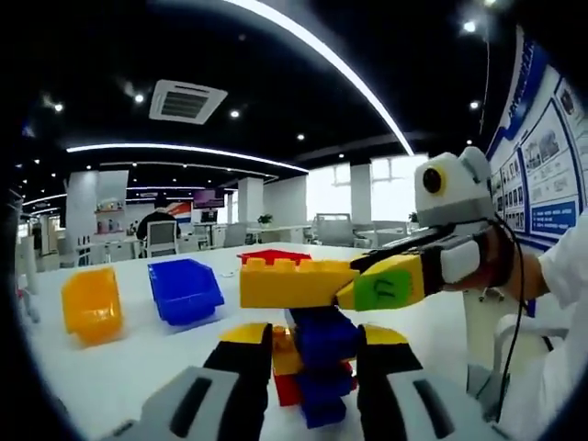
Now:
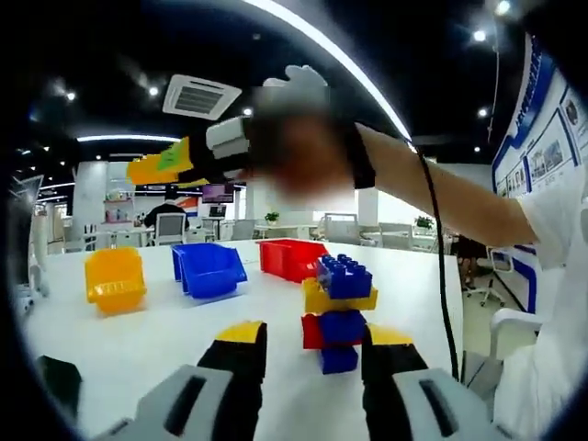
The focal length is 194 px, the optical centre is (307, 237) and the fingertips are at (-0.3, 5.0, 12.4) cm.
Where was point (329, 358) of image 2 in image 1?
[313, 403]
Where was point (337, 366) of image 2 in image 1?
[321, 421]
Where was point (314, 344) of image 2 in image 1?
[292, 400]
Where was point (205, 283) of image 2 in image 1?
[180, 309]
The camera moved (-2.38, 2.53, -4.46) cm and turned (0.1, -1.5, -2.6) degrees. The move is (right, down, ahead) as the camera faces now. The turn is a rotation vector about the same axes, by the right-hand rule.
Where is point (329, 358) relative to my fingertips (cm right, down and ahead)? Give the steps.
In image 1: (313, 403)
Lens distortion: too large to triangulate
Depth by eye ≈ 14.3 cm
Right of the camera ≈ 1.9 cm
Down from the camera ≈ 10.4 cm
Offset = (right, down, depth) - fingertips = (1.9, 10.4, 14.3) - (-0.3, 5.0, 12.4) = (2.2, 5.4, 1.9) cm
Between the fingers? no
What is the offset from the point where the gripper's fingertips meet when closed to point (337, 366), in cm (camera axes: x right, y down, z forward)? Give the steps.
In image 1: (321, 421)
Lens distortion: too large to triangulate
Depth by eye ≈ 14.1 cm
Right of the camera ≈ 2.6 cm
Down from the camera ≈ 11.2 cm
Offset = (right, down, depth) - fingertips = (2.6, 11.2, 14.1) - (-0.3, 5.0, 12.4) = (2.9, 6.2, 1.7) cm
Between the fingers? no
